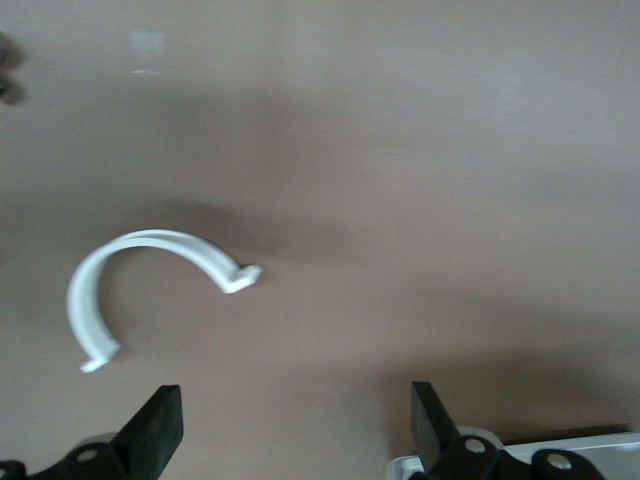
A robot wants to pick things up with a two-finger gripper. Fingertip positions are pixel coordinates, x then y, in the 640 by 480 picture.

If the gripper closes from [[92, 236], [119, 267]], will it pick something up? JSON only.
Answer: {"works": true}

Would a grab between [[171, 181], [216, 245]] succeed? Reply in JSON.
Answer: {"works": false, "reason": "finger_hits_object"}

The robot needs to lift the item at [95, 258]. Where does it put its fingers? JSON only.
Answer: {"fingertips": [[104, 230], [127, 258]]}

